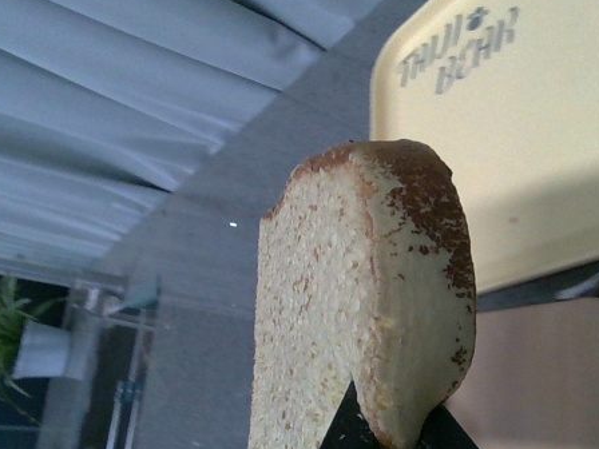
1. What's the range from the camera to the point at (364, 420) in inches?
3.1 inches
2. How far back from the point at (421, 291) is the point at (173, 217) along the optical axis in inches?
32.7 inches
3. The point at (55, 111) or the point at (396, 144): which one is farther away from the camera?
The point at (55, 111)
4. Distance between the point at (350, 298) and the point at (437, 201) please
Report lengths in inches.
0.9 inches
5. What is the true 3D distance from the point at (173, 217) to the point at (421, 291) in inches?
33.9 inches
